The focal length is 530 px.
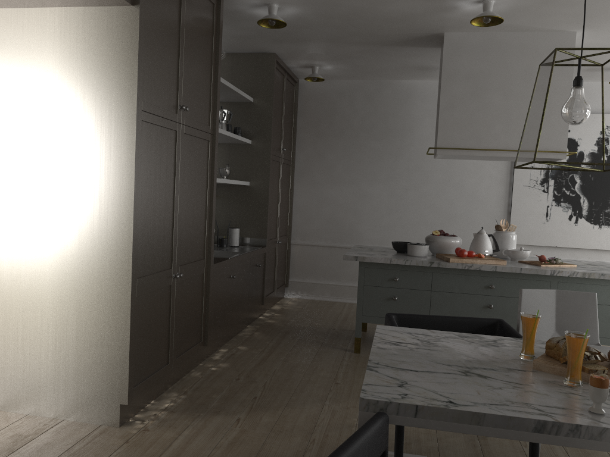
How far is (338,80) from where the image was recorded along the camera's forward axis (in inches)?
221

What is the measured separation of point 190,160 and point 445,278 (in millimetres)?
1915

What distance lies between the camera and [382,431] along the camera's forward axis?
137cm

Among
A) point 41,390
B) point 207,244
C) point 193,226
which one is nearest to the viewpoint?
point 41,390

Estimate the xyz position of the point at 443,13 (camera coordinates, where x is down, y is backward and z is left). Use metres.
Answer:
(-1.42, -3.50, -0.92)

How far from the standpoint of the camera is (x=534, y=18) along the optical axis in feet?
11.5

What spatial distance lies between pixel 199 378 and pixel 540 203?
381cm

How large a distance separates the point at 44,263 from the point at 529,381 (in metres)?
2.14

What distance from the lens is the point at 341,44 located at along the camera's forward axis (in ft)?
14.1

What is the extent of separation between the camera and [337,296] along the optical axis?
5.72m

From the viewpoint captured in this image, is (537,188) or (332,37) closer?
(332,37)

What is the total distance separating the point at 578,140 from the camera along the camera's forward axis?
516cm

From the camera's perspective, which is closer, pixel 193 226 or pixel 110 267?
pixel 110 267

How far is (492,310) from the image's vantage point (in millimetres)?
3648

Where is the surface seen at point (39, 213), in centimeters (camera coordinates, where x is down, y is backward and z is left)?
(-7, -250, 126)

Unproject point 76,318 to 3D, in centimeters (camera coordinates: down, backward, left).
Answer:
(42, -249, 108)

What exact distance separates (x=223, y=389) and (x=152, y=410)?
0.46m

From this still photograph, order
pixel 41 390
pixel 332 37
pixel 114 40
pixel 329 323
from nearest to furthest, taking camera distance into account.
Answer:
pixel 114 40 < pixel 41 390 < pixel 332 37 < pixel 329 323

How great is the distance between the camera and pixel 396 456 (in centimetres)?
208

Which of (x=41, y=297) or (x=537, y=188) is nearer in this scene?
(x=41, y=297)

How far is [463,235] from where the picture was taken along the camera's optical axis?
17.9 feet

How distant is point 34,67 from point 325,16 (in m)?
1.99

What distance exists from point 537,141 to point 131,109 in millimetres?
1698
